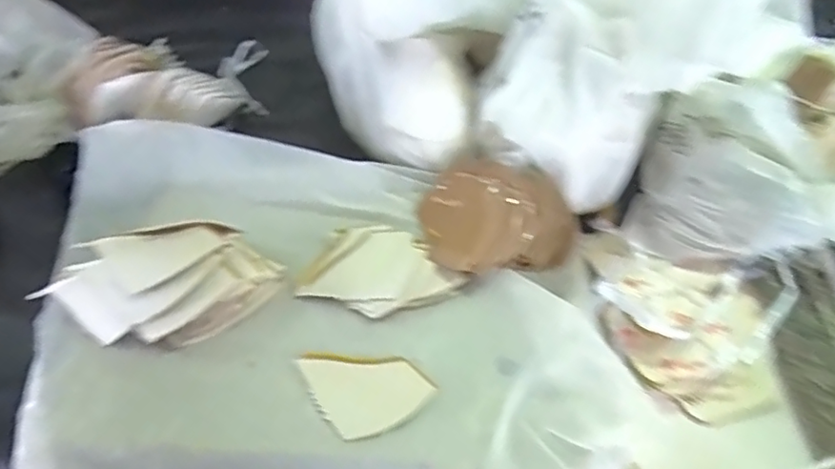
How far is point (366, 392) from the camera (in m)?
0.43
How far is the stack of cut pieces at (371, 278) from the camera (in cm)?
48.4
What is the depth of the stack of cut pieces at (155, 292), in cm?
45.1
